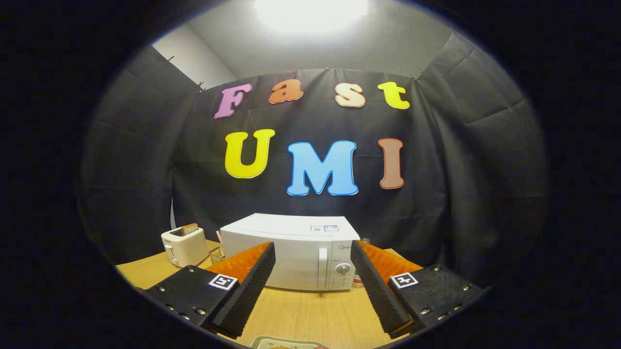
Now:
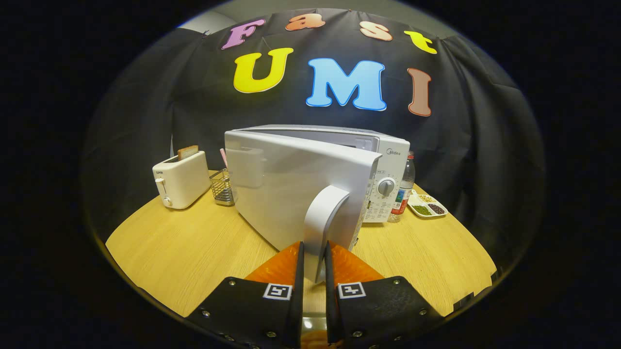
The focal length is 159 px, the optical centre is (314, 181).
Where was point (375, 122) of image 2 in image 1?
[350, 205]
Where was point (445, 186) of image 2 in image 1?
[422, 246]
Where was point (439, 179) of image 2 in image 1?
[418, 241]
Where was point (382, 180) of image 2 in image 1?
[339, 265]
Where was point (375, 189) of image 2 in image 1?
[334, 271]
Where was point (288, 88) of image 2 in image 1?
[272, 174]
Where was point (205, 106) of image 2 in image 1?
[202, 182]
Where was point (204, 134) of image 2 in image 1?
[201, 207]
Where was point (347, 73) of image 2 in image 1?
[322, 159]
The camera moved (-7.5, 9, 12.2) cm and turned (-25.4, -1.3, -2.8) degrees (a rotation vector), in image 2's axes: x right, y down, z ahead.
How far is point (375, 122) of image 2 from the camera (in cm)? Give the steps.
Same point in image 1: (350, 205)
Lens distortion: too large to triangulate
Depth by eye ≈ 60.9 cm
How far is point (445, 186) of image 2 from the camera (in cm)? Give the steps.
Same point in image 1: (422, 246)
Lens distortion: too large to triangulate
Depth by eye ≈ 61.4 cm
